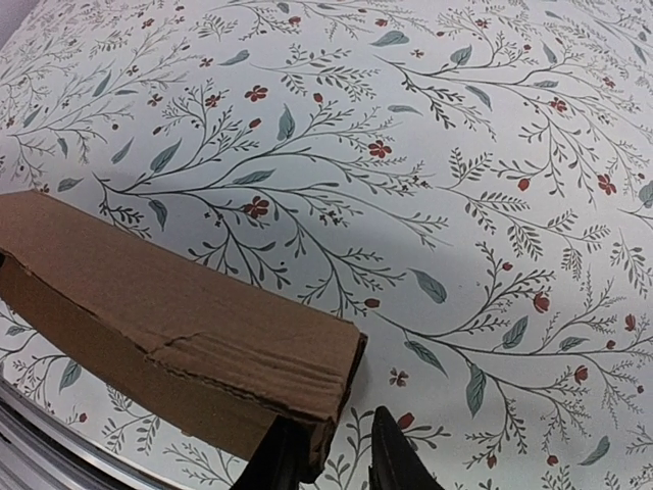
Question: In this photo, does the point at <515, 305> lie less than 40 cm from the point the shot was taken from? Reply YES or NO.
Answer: YES

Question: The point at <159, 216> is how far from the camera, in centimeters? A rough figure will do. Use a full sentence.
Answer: From where the picture was taken, the point at <159, 216> is about 22 cm away.

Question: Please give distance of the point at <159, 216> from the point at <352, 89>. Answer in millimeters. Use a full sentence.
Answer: Going straight from the point at <159, 216> to the point at <352, 89> covers 166 mm.

